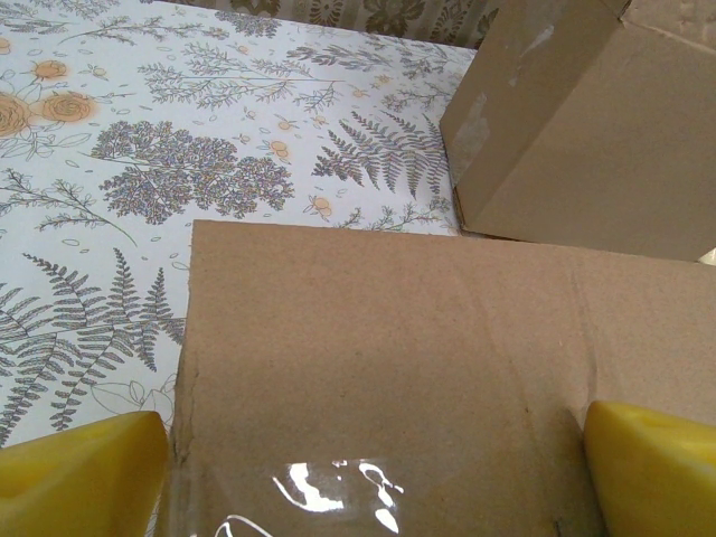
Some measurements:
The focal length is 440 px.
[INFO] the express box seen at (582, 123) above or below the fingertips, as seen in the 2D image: Above
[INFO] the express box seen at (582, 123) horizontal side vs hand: Right
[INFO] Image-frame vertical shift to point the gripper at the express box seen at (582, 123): Up
